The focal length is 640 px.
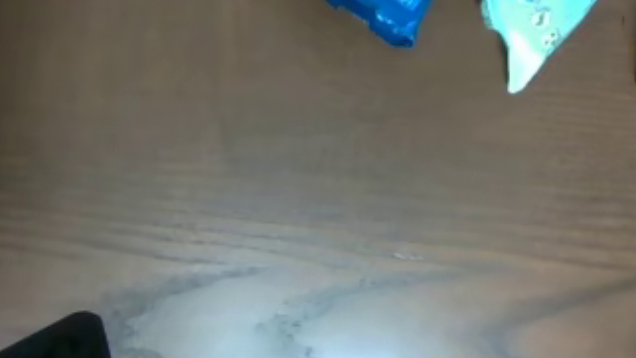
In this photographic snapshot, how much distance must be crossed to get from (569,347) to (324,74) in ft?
0.669

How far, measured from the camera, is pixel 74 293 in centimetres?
35.3

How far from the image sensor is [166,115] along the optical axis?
1.132ft

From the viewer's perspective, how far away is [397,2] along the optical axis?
311mm

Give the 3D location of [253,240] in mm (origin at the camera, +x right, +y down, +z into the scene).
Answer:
(-32, 31, 350)

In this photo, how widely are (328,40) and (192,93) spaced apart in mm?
76

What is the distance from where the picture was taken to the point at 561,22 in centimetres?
30.8

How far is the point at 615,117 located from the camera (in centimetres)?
34.2

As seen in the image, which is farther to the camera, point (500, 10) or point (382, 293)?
point (382, 293)

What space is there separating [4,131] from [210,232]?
114 millimetres

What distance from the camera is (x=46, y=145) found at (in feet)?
1.139

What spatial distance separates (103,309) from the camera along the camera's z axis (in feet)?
1.160

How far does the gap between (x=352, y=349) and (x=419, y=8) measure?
18.3cm

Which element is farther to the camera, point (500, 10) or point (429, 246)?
point (429, 246)

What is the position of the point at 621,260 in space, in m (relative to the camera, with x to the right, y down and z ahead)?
(0.172, 0.047, 0.348)

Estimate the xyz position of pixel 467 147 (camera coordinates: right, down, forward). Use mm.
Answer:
(82, -17, 345)

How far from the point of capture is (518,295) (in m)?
0.351

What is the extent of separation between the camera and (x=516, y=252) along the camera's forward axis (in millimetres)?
349

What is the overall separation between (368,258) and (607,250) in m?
0.135

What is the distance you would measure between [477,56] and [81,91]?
0.679ft

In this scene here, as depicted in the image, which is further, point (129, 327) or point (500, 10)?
point (129, 327)
